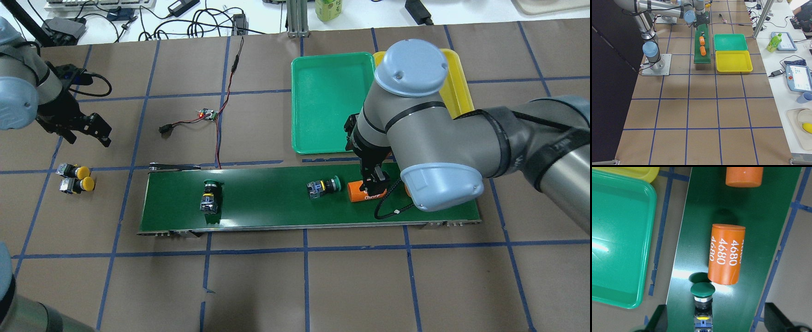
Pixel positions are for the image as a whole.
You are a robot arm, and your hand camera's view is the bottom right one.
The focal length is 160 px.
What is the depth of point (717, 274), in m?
0.22
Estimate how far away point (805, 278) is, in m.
0.33
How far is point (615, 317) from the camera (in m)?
0.36
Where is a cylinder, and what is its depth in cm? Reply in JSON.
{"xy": [726, 254], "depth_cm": 20.8}
